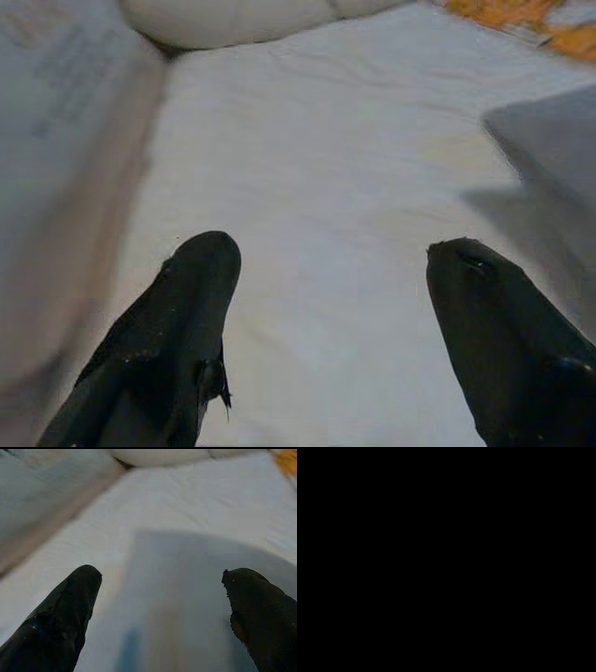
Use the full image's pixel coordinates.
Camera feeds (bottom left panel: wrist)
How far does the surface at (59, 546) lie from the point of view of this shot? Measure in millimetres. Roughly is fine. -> 577
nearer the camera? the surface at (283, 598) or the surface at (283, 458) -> surface at (283, 598)
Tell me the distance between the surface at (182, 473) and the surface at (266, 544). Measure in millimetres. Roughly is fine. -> 561
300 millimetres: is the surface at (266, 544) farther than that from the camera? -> yes
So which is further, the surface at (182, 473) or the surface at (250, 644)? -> surface at (182, 473)
